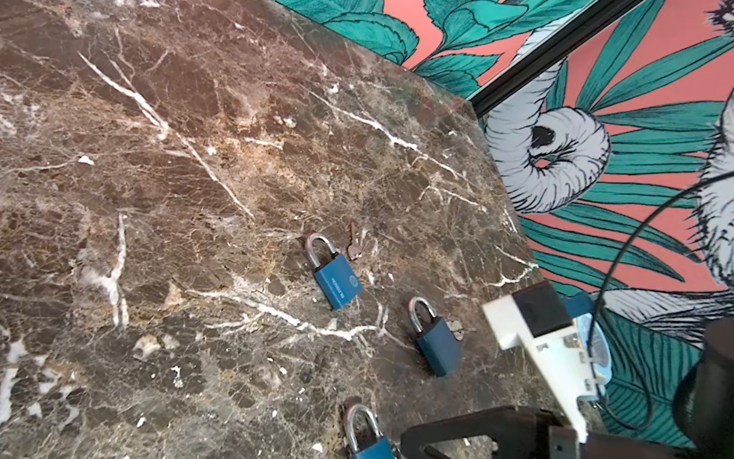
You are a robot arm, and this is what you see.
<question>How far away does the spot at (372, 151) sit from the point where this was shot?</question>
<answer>498mm from the camera.</answer>
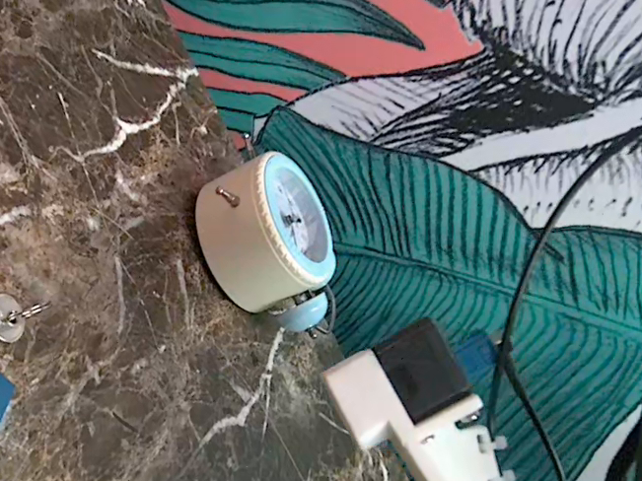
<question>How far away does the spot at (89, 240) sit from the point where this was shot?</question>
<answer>321mm from the camera.</answer>
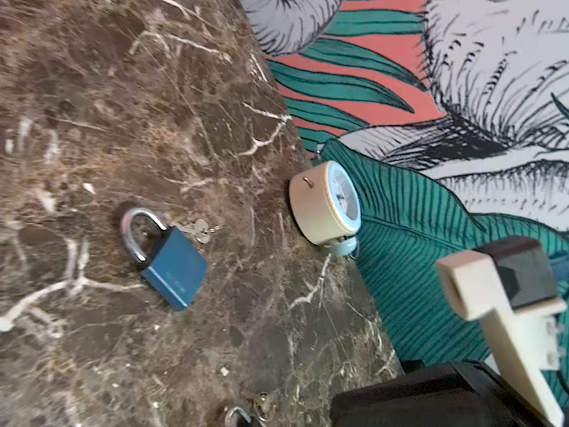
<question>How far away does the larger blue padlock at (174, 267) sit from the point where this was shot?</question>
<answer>255mm from the camera.</answer>
